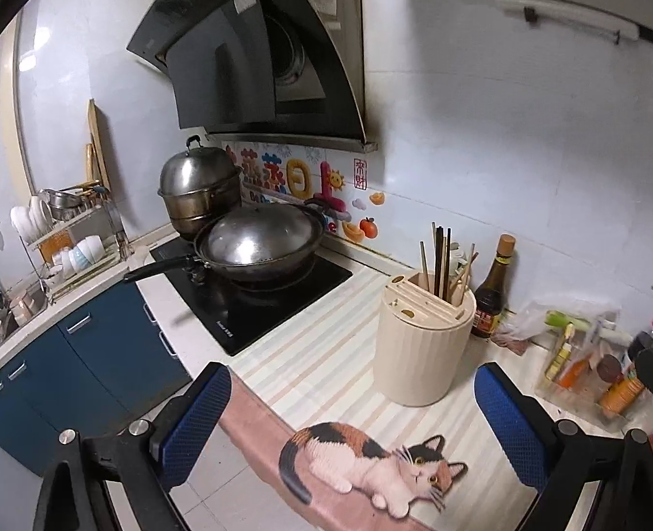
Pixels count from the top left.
### Which is further into the scene, the cream utensil holder near <421, 341> or the striped mat near <310, 355>?
In this photo, of the cream utensil holder near <421, 341> and the striped mat near <310, 355>, the more distant one is the striped mat.

### Is point <490, 160> in excess of 1000 mm from the lens? True or false?
False.

### What's the distance from my viewpoint to point <594, 172>?
Measured from the camera, point <594, 172> is 330 mm away.

### If you measured straight from the cream utensil holder near <421, 341> to the striped mat near <310, 355> with a ruler, what would you get?
The real-world distance between the cream utensil holder near <421, 341> and the striped mat near <310, 355> is approximately 279 mm.

